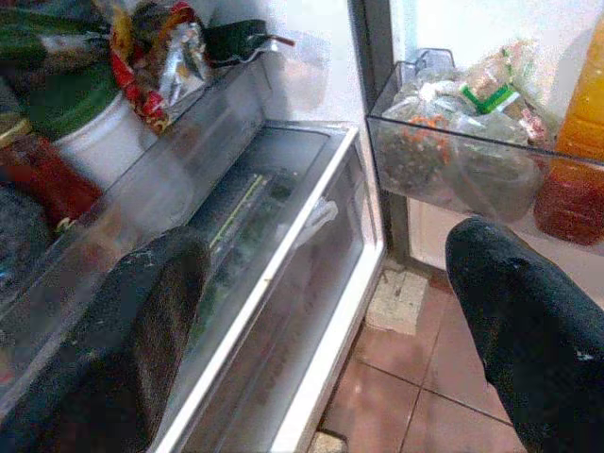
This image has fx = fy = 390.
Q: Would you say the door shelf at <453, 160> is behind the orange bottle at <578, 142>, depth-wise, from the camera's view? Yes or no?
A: yes
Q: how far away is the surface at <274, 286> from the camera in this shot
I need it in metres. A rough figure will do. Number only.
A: 0.40
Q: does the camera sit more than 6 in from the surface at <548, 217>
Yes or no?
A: yes
